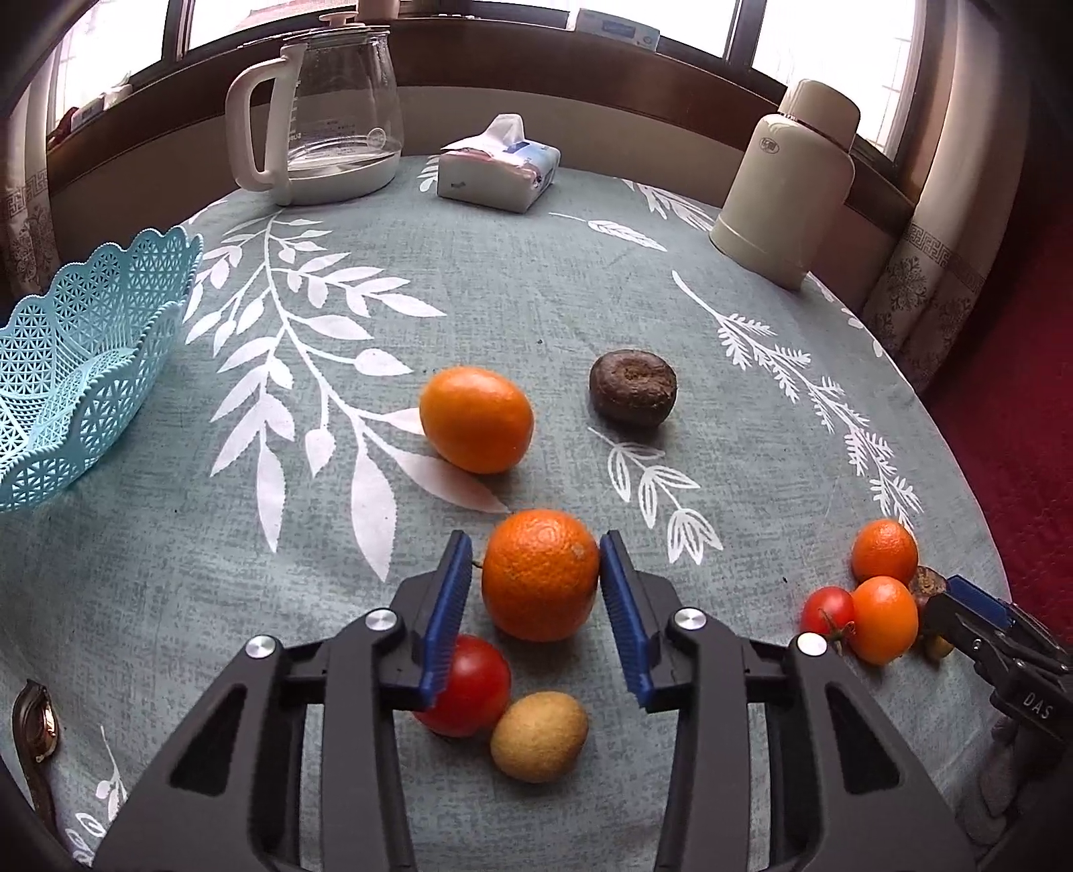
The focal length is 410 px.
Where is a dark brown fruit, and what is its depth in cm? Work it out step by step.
Position in the image: (631, 386)
Endpoints: (589, 385), (676, 391)
Size in the image = √((676 − 589)² + (391 − 385)²) = 87 px
True size ≈ 4.0 cm
Distance = focal length × true size / size in the image = 410 × 4.0 / 87 = 18.9 cm
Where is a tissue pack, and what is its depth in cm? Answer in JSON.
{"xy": [497, 168], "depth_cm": 30.8}
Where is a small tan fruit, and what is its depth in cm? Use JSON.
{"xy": [538, 740], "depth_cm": 8.3}
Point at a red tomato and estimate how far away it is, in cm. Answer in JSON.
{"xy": [475, 697], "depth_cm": 8.7}
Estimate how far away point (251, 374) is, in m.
0.169
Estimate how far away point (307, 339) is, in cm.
19.1
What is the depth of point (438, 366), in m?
0.194
